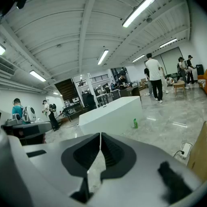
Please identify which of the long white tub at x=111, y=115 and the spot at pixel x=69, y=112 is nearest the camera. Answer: The long white tub at x=111, y=115
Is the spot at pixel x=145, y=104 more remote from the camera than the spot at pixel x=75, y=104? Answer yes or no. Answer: No
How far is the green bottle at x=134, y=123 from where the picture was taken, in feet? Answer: 3.9 feet
